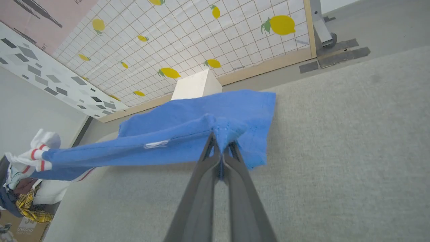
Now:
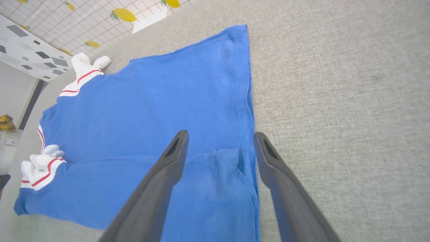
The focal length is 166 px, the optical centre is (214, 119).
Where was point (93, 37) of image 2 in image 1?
[141, 88]
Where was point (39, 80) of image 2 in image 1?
[89, 117]
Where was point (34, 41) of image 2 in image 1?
[91, 88]
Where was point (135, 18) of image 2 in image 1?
[179, 76]
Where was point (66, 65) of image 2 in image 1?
[114, 108]
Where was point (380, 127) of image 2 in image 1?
out of view
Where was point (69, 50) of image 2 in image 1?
[118, 97]
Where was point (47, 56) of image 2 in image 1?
[100, 100]
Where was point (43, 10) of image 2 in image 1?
[101, 66]
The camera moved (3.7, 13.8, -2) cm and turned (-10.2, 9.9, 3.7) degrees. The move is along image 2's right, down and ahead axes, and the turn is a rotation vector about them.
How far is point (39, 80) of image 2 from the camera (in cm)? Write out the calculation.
Match in image 1: (89, 117)
Lens distortion: too large to triangulate
Depth by eye ≈ 164.6 cm
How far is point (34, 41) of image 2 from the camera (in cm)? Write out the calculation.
Match in image 1: (91, 88)
Lens distortion: too large to triangulate
Depth by eye ≈ 94.6 cm
